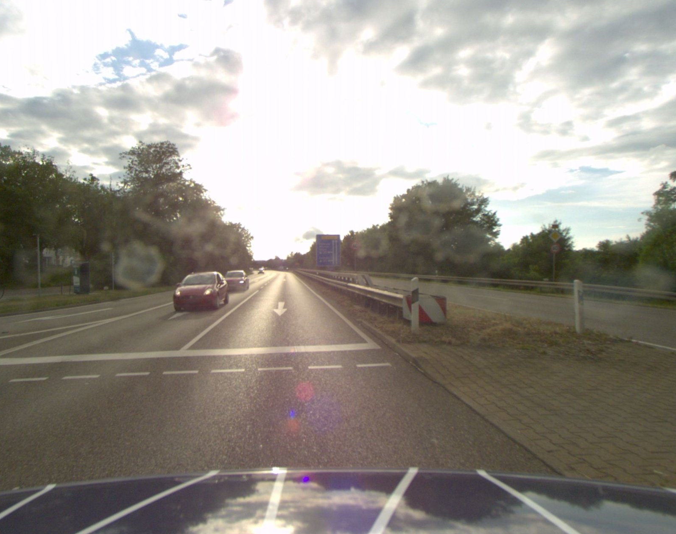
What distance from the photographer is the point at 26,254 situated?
36974 mm

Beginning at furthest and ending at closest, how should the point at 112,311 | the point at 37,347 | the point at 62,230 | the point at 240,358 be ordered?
1. the point at 62,230
2. the point at 112,311
3. the point at 37,347
4. the point at 240,358

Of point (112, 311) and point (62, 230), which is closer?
point (112, 311)

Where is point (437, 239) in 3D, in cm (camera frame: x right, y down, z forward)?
(1049, -293, 4464)

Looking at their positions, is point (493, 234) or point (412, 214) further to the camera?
point (412, 214)

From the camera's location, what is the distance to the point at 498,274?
5409cm

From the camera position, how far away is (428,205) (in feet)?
153

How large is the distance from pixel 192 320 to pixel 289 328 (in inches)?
159

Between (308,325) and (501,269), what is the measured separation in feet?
163

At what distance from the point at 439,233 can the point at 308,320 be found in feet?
114

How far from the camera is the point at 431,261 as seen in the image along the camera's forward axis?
4875cm

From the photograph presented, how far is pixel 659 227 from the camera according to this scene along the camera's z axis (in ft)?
70.8

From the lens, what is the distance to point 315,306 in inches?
607

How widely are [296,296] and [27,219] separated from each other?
1306 inches

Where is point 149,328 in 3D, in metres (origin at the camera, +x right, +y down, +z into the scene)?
(-5.39, 1.75, 10.25)

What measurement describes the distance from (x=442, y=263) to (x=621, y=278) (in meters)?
17.1

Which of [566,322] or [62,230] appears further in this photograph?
[62,230]

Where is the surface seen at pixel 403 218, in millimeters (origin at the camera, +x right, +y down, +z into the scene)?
(8131, -6367, 52874)

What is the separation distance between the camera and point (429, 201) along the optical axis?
48.9 meters

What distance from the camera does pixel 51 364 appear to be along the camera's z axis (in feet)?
20.8

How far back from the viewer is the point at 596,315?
48.5 feet

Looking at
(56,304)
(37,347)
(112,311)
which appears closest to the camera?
(37,347)

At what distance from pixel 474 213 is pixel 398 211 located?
42.7 ft
